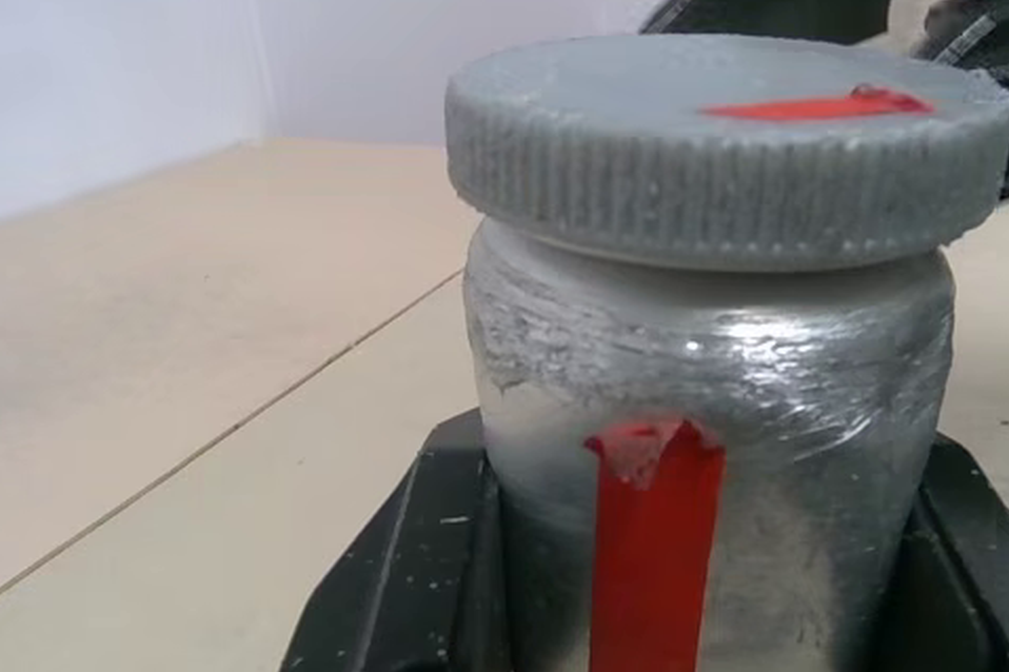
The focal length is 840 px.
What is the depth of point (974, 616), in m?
0.062
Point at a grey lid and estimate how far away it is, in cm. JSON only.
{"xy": [729, 140], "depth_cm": 5.3}
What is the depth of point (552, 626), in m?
0.075
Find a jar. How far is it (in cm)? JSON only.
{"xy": [708, 502], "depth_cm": 6.2}
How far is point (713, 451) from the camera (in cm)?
6.0
